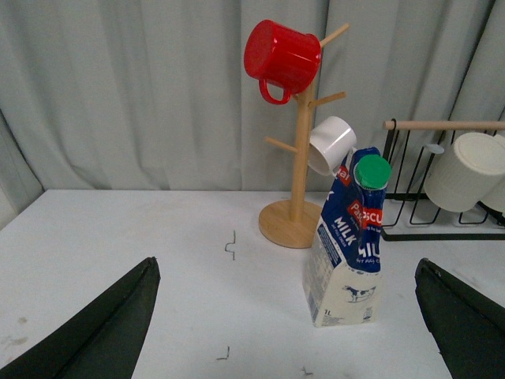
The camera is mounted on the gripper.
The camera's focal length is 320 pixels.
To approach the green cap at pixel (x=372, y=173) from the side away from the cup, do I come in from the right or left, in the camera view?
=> right
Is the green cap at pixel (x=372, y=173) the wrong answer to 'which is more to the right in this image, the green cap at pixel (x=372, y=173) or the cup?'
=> no
